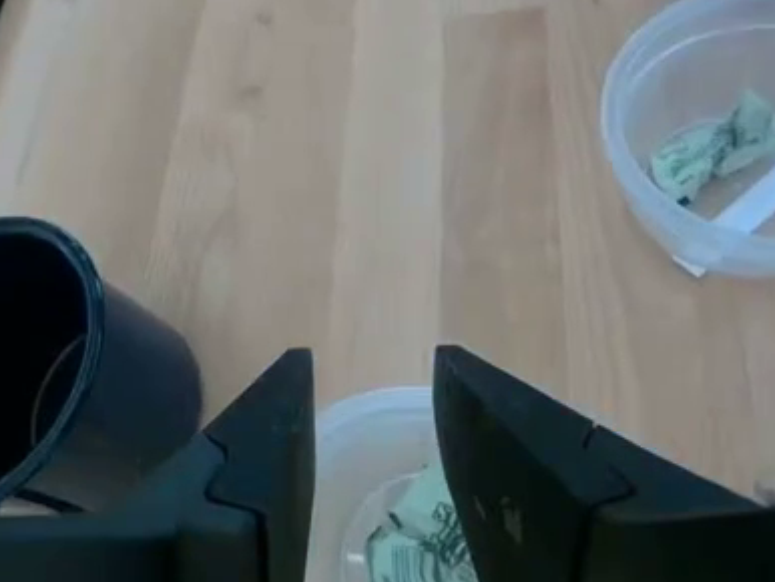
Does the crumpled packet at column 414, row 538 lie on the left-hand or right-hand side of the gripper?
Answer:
right
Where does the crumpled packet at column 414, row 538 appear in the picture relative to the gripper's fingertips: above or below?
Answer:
below
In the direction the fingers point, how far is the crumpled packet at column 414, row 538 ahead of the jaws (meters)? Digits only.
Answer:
0.077
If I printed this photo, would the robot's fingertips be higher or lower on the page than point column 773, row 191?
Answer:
lower
